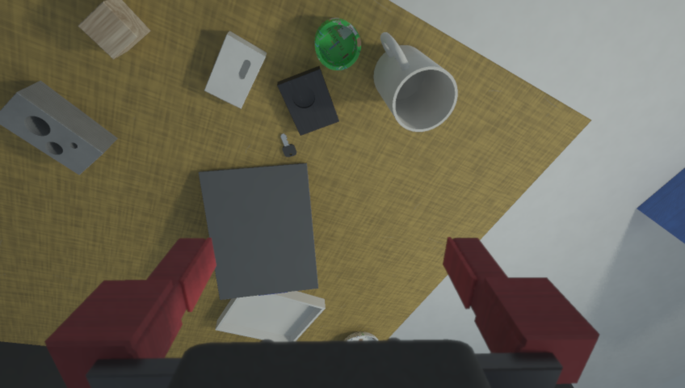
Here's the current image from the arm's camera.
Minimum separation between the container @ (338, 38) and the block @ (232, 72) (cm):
6.2
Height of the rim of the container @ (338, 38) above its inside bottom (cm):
2.0
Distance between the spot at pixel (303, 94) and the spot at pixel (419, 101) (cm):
16.1
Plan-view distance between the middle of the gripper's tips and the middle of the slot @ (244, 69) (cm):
7.8
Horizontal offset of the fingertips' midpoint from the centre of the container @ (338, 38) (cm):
4.7
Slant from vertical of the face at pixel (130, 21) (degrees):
0
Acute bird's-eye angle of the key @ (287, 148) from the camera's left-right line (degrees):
76
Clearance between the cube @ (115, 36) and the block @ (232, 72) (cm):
7.8
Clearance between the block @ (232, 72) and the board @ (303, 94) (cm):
2.8
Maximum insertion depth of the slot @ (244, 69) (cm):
0.8
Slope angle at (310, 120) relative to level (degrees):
0
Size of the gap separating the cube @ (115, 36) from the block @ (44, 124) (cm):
11.2
